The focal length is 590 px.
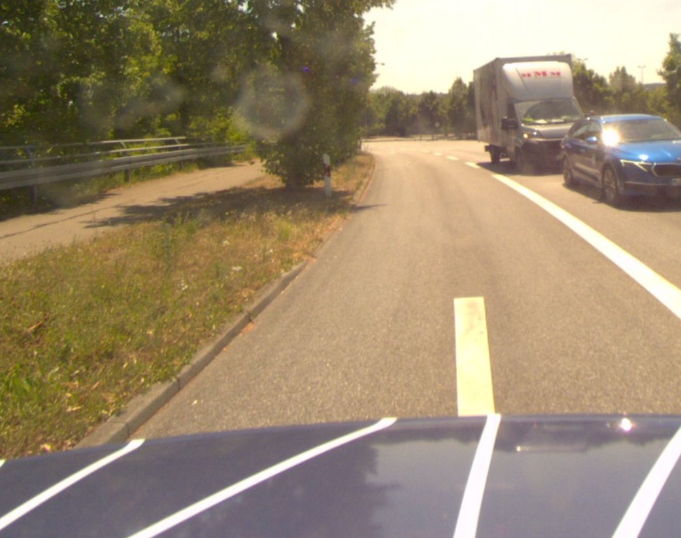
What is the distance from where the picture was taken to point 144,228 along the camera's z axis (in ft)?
34.3

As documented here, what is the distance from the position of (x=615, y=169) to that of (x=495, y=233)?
7.31ft

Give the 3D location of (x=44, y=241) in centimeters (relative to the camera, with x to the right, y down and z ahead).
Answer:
(-398, -52, 992)

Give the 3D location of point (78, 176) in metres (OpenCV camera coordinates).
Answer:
(-5.34, -2.09, 14.44)

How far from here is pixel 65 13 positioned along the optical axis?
13.2 m

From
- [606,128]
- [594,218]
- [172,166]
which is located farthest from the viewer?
[172,166]

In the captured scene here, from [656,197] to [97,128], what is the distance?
38.0 feet

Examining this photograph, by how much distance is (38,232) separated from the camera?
10.9 meters

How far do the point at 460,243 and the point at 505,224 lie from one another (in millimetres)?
1397

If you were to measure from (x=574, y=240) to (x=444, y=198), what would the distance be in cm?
518

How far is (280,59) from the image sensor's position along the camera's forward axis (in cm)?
1295

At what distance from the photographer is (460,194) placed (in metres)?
12.9

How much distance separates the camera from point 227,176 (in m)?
19.9

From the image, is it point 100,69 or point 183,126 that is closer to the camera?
point 100,69

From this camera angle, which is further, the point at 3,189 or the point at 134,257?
the point at 3,189

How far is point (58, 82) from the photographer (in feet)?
41.6

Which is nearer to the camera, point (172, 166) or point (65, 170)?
point (65, 170)

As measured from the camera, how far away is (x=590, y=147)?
9400mm

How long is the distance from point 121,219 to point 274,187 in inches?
173

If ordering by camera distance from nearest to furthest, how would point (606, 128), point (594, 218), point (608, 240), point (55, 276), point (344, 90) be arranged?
point (55, 276) → point (608, 240) → point (594, 218) → point (606, 128) → point (344, 90)

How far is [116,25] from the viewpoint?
45.8 ft

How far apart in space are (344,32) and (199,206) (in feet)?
15.1

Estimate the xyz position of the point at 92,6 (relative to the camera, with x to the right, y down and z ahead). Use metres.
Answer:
(-5.01, -5.46, 13.14)
